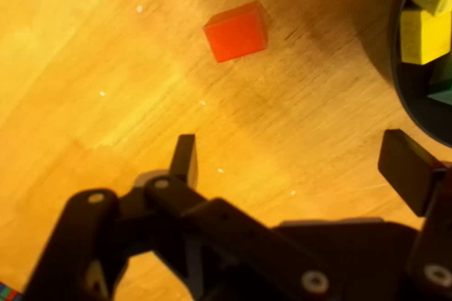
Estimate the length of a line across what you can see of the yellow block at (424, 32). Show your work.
Physical span ≈ 3.3 cm
Edges: (423, 64), (426, 10)
Apparent span = √((426 − 423)² + (64 − 10)²) = 54 px
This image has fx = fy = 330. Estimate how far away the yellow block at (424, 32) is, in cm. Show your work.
Depth = focal length × physical span ÷ apparent span = 330 × 3.3 ÷ 54 = 20.2 cm
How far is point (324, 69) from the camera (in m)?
0.261
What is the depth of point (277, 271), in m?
0.068
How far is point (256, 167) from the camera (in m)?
0.307
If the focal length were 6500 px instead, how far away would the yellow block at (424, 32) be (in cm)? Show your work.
Depth = focal length × physical span ÷ apparent span = 6500 × 3.3 ÷ 54 = 397.2 cm
